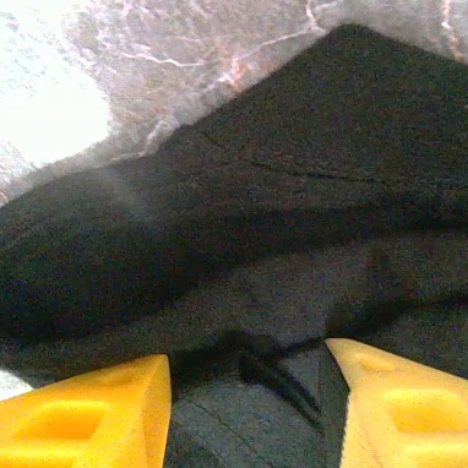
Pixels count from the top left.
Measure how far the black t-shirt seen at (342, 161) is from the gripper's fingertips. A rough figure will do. 4 cm
